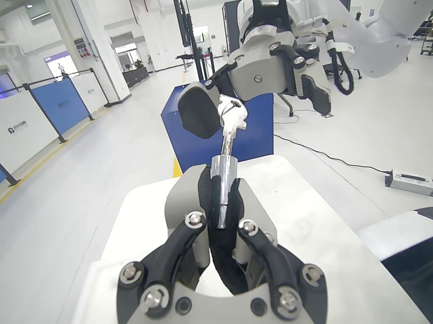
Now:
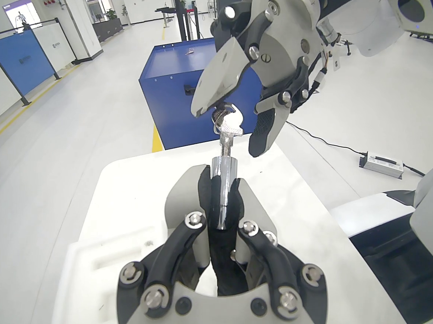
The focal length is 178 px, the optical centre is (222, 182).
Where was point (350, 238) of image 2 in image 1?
[382, 261]
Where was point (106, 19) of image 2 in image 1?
[134, 68]
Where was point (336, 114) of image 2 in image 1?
[354, 135]
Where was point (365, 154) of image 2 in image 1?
[389, 173]
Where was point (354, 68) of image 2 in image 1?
[367, 90]
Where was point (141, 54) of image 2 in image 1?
[164, 96]
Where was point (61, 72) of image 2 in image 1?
[95, 114]
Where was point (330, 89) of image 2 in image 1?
[345, 112]
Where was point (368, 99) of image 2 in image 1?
[386, 118]
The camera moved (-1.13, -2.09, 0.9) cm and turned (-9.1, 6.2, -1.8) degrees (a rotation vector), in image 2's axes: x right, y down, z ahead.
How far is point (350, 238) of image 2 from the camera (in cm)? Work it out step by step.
Match in image 1: (382, 261)
Lens distortion: too large to triangulate
Estimated depth ≈ 61.7 cm
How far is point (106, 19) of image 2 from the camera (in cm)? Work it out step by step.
Match in image 1: (134, 68)
Lens distortion: too large to triangulate
Estimated depth ≈ 528.2 cm
